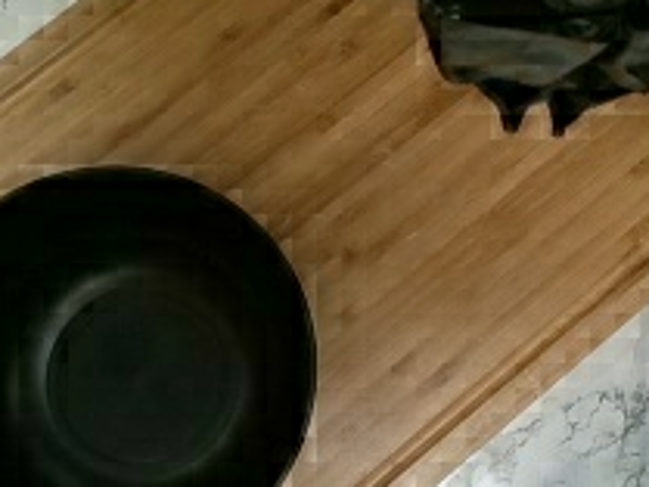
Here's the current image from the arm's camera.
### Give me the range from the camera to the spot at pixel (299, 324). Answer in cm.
40.0 cm

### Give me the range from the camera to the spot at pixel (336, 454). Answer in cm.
44.4 cm

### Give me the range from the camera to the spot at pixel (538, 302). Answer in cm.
45.6 cm

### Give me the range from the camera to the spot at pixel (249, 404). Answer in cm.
44.5 cm

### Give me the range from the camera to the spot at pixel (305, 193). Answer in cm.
46.9 cm

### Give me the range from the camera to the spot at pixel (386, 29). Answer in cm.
48.2 cm

